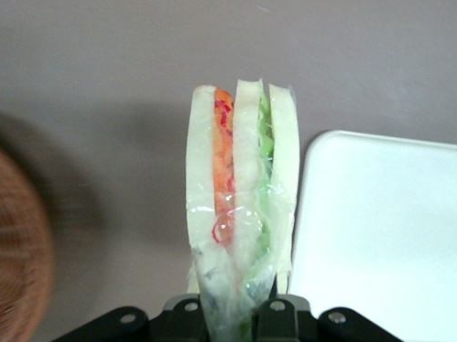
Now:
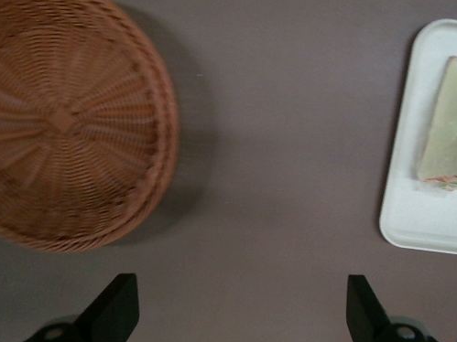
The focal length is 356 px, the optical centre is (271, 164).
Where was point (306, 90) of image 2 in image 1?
hidden
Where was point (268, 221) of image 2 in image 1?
hidden
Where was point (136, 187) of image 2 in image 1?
[13, 305]
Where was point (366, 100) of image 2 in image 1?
hidden
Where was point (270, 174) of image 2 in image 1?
[167, 282]
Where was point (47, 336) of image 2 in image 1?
on the gripper
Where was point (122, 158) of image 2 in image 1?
out of view
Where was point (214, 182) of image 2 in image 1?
[107, 293]
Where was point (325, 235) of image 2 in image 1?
hidden
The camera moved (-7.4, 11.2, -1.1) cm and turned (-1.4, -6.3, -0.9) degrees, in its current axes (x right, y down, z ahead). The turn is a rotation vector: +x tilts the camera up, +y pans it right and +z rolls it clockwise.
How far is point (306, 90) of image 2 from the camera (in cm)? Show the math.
Match in image 1: hidden, so can't triangulate
Depth ≈ 40.8 cm
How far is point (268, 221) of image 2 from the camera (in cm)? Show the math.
Match in image 1: hidden, so can't triangulate
Depth ≈ 44.2 cm
